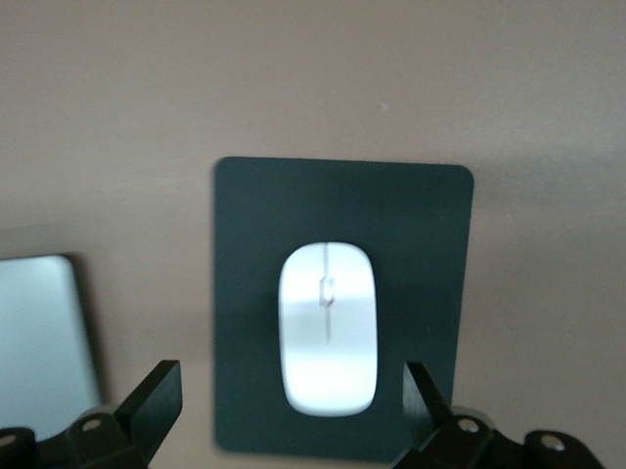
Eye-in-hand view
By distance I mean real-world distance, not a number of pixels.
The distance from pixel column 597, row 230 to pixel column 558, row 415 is 13.0cm.
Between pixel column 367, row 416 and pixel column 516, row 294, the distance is 13.1cm.
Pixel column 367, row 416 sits 26.3cm from the camera.
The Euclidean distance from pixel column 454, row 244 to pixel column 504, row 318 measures 6.1cm.
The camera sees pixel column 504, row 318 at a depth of 25.0cm.
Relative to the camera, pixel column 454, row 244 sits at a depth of 24.3cm.
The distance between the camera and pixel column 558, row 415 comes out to 26.0cm.
